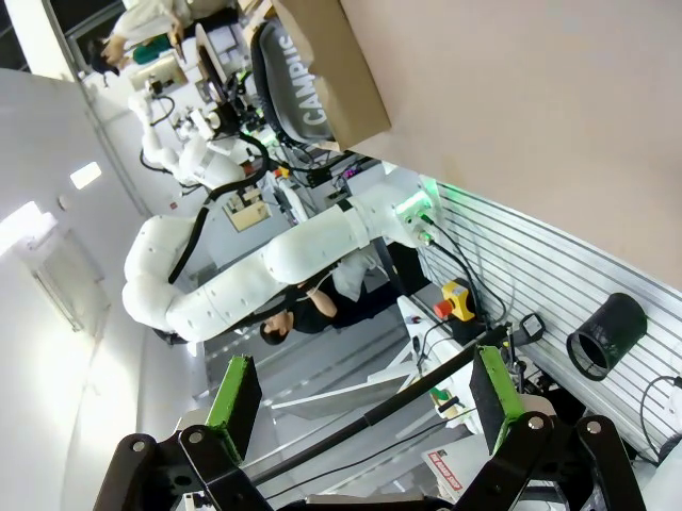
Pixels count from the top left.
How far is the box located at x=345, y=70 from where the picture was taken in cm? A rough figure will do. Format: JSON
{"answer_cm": 47}
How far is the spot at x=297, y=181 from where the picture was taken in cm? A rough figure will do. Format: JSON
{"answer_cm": 243}
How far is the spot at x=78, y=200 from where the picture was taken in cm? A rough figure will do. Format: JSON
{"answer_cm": 327}
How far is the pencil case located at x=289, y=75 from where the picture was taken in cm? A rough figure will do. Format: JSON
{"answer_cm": 54}
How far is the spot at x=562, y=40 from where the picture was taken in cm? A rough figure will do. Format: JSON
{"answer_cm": 21}
